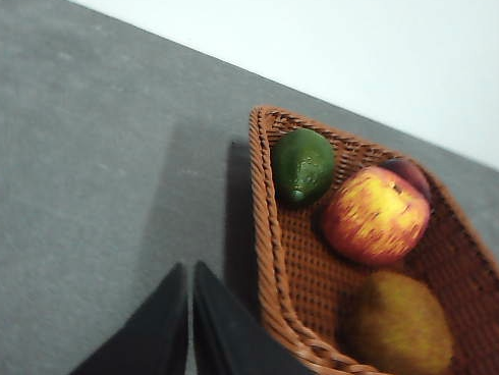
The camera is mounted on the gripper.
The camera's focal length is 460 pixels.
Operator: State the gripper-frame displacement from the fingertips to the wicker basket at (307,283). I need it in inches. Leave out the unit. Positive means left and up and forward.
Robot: [-3.2, -4.8, 6.7]
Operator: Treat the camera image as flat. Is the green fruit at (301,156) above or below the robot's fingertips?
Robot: above
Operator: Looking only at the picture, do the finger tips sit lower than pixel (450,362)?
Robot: no
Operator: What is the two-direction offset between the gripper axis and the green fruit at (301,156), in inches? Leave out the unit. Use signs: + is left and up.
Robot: [-3.6, -2.2]
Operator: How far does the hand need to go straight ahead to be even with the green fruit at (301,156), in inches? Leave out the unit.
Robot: 10.1
